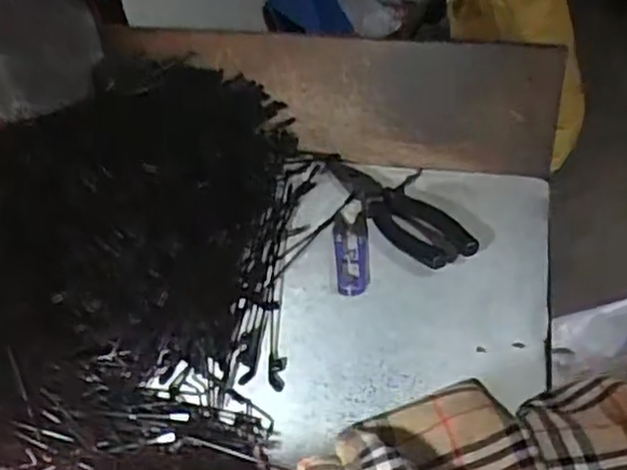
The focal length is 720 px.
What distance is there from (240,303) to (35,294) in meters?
0.127

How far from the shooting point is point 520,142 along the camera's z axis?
0.627m

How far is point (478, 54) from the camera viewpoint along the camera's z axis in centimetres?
58.6

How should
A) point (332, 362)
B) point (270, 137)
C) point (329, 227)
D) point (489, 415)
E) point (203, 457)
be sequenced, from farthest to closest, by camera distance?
point (270, 137) > point (329, 227) > point (332, 362) > point (203, 457) > point (489, 415)

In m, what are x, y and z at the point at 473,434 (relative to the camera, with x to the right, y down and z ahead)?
(0.063, 0.079, 0.282)

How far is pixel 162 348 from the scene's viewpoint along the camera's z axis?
1.448 feet

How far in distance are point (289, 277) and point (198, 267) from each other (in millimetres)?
65

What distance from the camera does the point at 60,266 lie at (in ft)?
1.439

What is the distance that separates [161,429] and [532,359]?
0.717 feet

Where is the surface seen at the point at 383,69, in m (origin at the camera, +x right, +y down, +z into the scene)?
(0.058, -0.138, 0.599)

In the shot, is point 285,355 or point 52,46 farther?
point 52,46

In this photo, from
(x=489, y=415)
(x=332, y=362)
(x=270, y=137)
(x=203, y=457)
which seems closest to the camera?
(x=489, y=415)

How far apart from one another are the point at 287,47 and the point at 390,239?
0.192 meters

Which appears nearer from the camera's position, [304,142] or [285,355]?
[285,355]

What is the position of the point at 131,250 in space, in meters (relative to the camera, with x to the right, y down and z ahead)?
(-0.113, 0.010, 0.454)

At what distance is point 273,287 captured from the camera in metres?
0.500

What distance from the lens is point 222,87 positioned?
2.031 feet

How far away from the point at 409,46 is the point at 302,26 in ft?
6.018

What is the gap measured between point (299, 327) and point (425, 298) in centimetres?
8.8

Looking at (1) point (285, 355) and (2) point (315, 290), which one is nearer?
(1) point (285, 355)

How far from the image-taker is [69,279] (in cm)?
43.8

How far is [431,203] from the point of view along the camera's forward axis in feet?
1.890

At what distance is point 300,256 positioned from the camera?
1.741 ft
